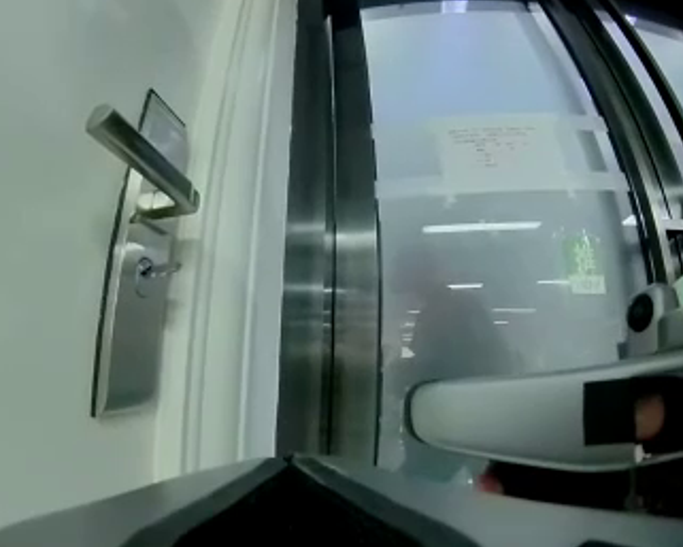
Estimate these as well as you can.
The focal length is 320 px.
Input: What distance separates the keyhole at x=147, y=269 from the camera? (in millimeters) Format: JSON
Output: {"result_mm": 267}
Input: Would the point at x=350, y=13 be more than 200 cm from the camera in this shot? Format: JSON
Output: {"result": false}
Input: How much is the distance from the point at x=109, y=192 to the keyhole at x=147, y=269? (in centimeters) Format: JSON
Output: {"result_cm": 7.9}
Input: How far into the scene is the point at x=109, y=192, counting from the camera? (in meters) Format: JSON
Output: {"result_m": 0.236}
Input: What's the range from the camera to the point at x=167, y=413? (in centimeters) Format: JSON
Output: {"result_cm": 27.3}
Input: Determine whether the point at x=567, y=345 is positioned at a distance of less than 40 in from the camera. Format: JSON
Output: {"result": true}
